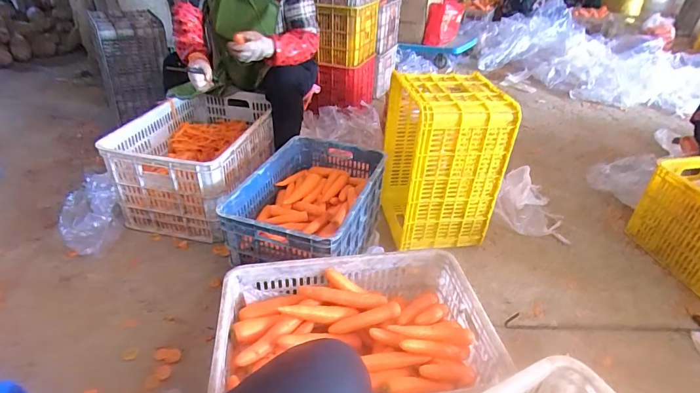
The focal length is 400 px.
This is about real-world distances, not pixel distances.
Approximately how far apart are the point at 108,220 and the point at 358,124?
958mm

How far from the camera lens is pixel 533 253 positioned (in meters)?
1.427

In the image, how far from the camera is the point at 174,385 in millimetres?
953

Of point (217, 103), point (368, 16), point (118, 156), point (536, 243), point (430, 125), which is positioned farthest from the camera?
point (368, 16)

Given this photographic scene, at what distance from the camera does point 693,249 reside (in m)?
1.295

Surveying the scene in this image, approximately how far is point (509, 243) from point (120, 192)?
1.382 metres

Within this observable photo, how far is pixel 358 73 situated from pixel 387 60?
1.583ft

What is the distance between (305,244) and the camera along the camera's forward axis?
1.032 m

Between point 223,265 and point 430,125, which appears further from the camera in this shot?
point 223,265

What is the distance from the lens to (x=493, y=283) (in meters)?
1.291

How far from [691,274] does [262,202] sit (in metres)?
1.420

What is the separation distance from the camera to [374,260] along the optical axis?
3.079 feet

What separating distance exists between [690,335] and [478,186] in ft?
2.362

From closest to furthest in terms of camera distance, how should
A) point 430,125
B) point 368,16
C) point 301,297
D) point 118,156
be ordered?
point 301,297 < point 430,125 < point 118,156 < point 368,16

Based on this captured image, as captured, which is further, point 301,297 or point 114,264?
point 114,264

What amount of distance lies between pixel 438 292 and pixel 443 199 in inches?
14.52

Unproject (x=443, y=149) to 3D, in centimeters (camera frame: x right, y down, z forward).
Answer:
(27.5, -13.8, 117.2)

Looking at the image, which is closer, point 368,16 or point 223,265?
point 223,265

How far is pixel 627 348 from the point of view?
44.11 inches

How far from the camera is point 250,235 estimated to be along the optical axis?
1080 mm

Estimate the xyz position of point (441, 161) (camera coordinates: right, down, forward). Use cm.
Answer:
(27.4, -10.5, 119.4)

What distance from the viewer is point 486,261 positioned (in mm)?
1380

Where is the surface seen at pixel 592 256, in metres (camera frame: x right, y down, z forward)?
(0.870, 0.215, 1.433)
